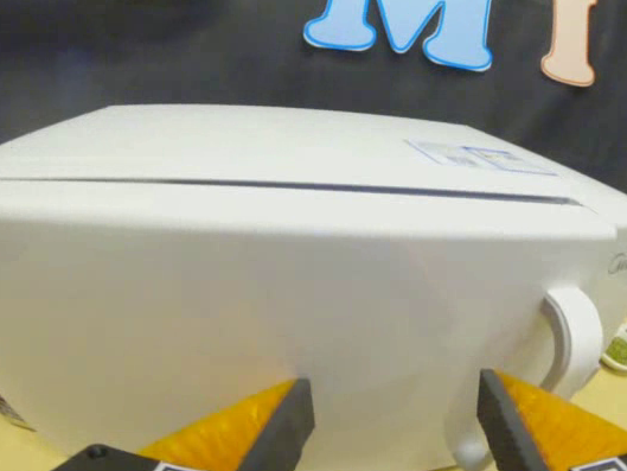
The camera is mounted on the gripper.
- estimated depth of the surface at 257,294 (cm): 13.4
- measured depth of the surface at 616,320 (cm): 18.4
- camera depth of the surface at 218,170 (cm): 15.0
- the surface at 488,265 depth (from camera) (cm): 13.7
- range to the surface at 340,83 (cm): 55.7
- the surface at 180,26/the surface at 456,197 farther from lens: surface at 180,26
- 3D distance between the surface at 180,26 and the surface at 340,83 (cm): 27.7
